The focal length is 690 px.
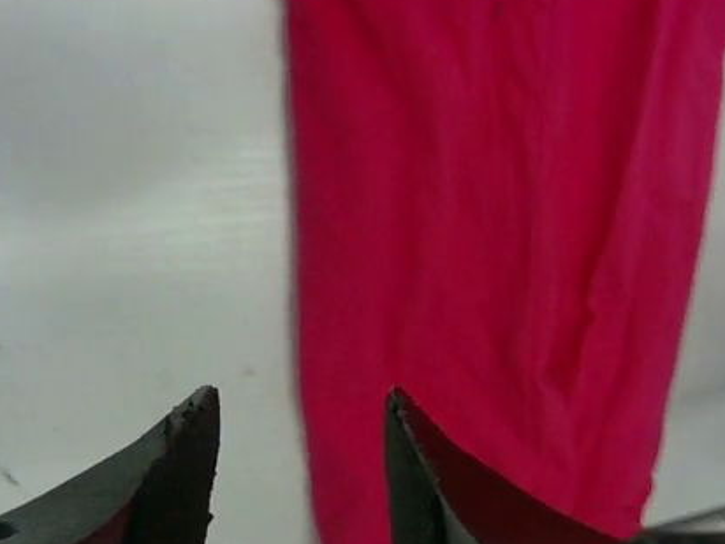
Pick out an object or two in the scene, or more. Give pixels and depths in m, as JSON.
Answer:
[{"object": "long bright red soft-cloth t-shirt", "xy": [497, 206], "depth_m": 0.267}]

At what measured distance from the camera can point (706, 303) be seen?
35.7 centimetres

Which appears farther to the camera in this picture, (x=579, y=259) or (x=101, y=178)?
(x=579, y=259)

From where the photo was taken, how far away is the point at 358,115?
0.236 metres

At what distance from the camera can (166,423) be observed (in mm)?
118

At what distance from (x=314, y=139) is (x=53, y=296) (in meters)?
0.103

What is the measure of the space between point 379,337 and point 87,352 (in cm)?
11.1

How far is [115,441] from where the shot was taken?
0.835 ft

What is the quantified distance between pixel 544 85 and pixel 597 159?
1.69 inches

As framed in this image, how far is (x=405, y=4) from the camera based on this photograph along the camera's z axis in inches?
8.90

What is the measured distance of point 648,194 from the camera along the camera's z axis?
11.73 inches

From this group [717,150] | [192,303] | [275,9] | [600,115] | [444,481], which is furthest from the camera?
[717,150]

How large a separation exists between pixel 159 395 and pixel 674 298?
23.3 cm

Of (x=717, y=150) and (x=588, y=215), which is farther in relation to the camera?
(x=717, y=150)

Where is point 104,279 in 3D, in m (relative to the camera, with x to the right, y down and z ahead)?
(-0.088, 0.002, 0.231)

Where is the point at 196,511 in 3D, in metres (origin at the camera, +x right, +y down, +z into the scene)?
(-0.028, 0.040, 0.111)

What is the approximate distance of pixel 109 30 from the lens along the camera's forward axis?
20.5 cm

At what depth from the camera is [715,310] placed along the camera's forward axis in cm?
36.1
